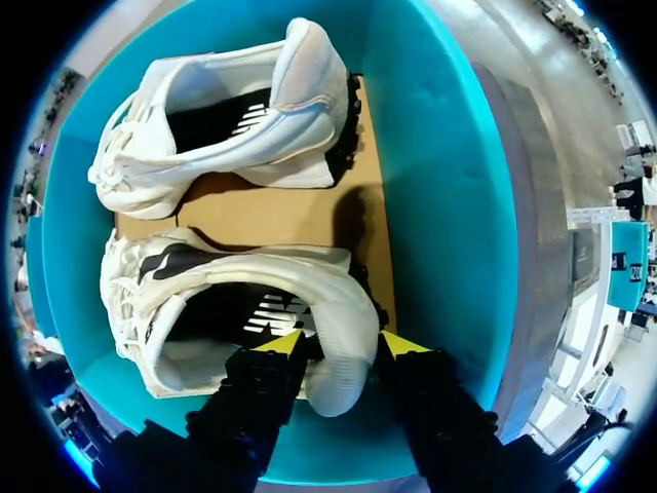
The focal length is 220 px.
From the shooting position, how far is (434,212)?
0.092m

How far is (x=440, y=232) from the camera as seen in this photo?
88 mm

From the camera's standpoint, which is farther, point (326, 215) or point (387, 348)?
point (326, 215)

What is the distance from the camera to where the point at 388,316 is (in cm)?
18.7

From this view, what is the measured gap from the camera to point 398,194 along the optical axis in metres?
0.142

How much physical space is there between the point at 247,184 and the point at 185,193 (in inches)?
3.02

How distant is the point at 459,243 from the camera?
7.4 cm

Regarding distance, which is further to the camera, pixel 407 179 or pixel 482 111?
pixel 407 179

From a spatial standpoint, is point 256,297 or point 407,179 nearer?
point 407,179

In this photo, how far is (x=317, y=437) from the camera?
10.0 centimetres

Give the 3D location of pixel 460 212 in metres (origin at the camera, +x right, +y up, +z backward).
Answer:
(0.043, 0.015, -0.070)

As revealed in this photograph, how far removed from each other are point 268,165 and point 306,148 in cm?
3.6

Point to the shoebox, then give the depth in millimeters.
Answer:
[366, 226], 181 millimeters

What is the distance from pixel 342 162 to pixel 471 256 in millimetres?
130

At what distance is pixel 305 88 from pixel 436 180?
0.069m

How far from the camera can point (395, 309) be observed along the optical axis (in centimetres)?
18.8

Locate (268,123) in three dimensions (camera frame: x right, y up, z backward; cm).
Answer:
(-3.4, 5.8, -8.2)

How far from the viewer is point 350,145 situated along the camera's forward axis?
16.3cm
